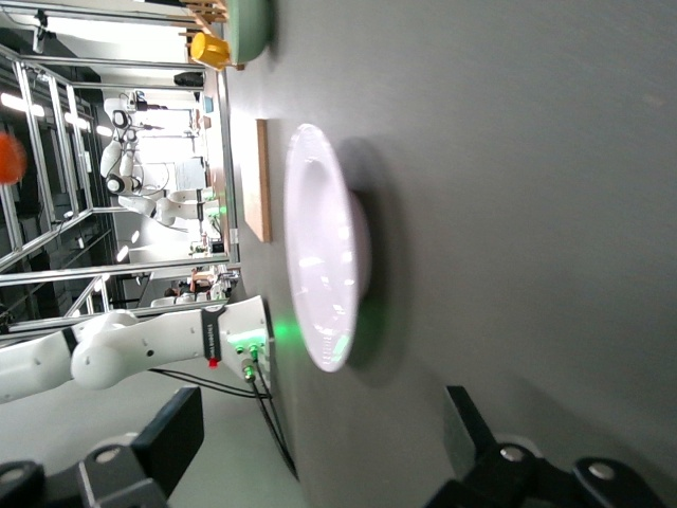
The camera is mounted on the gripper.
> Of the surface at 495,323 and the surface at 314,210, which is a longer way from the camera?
The surface at 314,210
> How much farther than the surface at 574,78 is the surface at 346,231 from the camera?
Roughly 0.129 m
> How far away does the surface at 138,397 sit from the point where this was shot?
Roughly 1.011 m
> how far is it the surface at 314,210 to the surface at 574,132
Roughly 0.295 m
